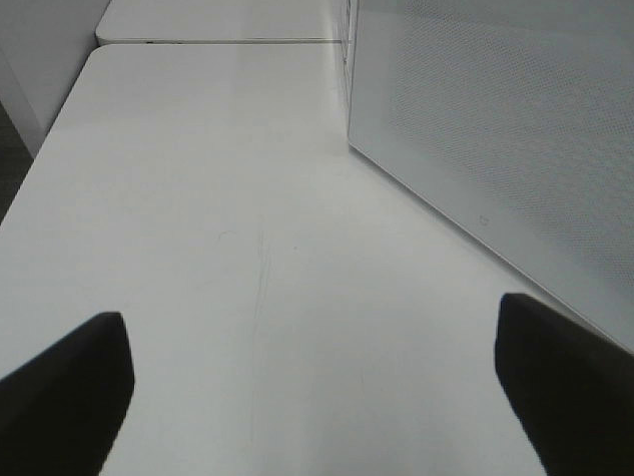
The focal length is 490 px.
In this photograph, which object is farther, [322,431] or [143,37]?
[143,37]

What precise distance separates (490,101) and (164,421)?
33.8cm

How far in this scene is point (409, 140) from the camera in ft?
1.55

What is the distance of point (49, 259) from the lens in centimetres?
46.1

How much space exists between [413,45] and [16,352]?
0.41 m

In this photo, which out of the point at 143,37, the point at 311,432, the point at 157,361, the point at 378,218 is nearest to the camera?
the point at 311,432

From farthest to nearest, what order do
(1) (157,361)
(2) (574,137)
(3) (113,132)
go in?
(3) (113,132) > (1) (157,361) > (2) (574,137)

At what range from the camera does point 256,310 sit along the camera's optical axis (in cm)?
42.7

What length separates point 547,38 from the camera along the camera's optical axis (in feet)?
1.03

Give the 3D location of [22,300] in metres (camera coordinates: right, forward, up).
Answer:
(-0.254, 0.432, -0.053)

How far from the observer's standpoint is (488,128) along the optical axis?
38.8 centimetres

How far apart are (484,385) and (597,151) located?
0.19 meters

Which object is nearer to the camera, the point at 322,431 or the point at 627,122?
the point at 627,122

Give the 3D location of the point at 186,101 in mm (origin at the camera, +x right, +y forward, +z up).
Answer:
(-165, 620, 173)

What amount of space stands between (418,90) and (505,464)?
0.30m

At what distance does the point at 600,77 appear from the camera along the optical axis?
301 millimetres

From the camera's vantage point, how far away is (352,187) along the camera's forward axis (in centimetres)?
52.3

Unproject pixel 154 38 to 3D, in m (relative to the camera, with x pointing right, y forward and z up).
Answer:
(-0.237, 0.716, 0.292)

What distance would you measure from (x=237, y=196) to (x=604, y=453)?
45.6 centimetres

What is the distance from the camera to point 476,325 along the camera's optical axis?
0.42m

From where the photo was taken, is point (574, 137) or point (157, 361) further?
point (157, 361)

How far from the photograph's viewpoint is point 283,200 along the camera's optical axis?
0.51m

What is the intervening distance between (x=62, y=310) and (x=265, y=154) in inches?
10.13
